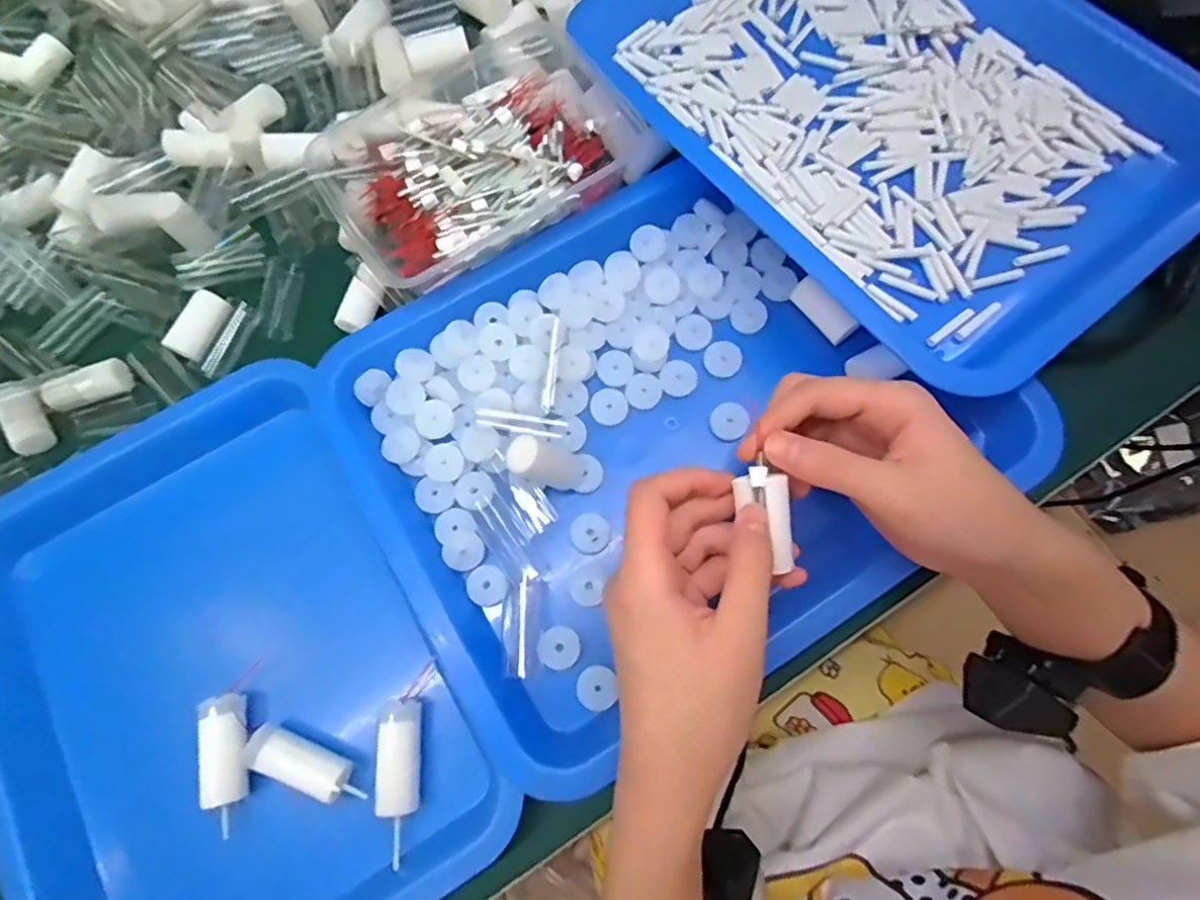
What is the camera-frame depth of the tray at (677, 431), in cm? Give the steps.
Opposite edges: (496, 766), (1046, 392)
True size across the view ≈ 36.5 cm
Apparent size = sqrt((1046 - 496)^2 + (766 - 392)^2) = 665 px
Focal length ≈ 610 px
Depth = focal length * true size / apparent size = 610 * 36.5 / 665 = 33.5 cm
